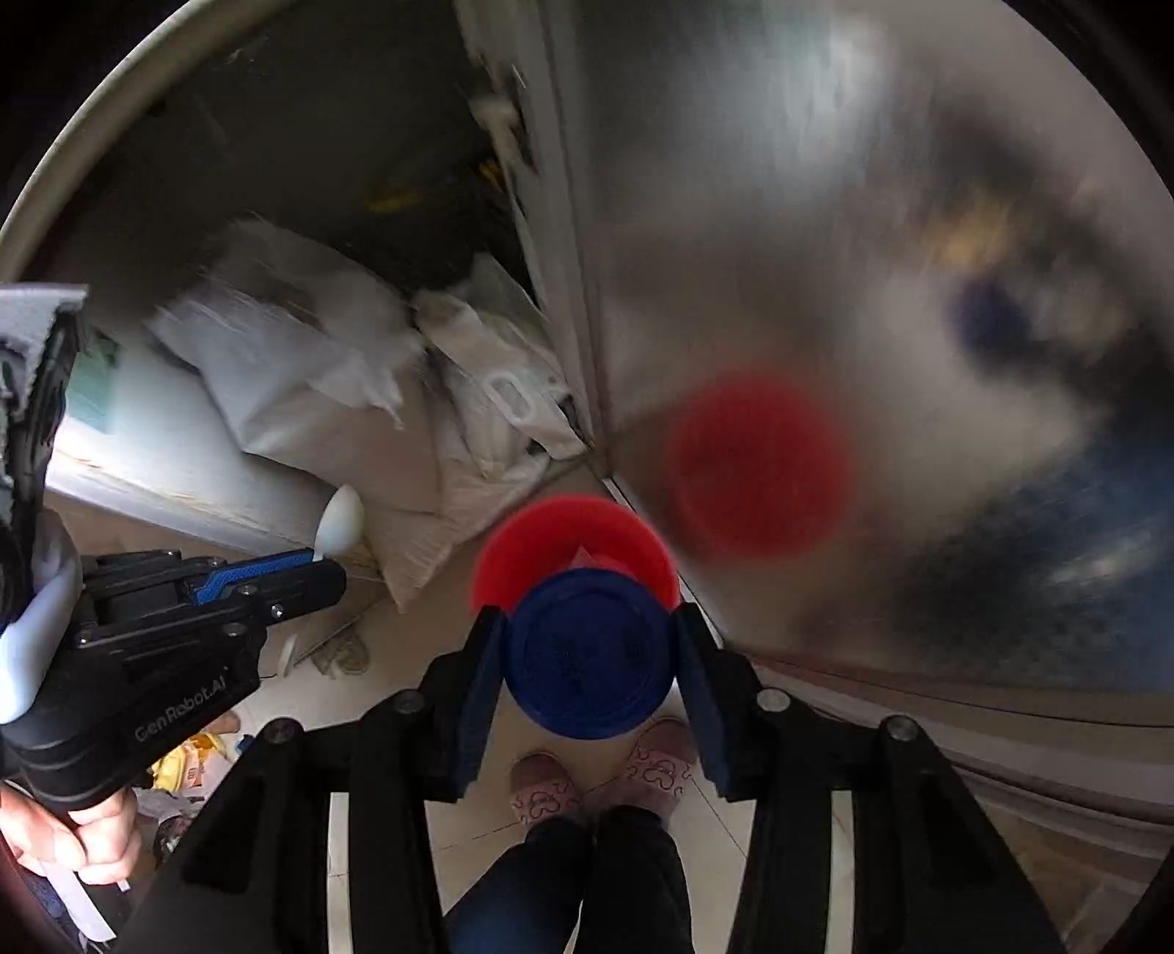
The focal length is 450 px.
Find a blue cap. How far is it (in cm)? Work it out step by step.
Position in the image: (588, 647)
Edges: (505, 653), (673, 653)
Size in the image = 673 − 505 = 168 px
Actual size ≈ 4.0 cm
Depth = focal length × actual size ÷ size in the image = 450 × 4.0 ÷ 168 = 10.7 cm
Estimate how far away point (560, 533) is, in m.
0.541
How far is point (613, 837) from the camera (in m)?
0.485
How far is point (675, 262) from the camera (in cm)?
15.8
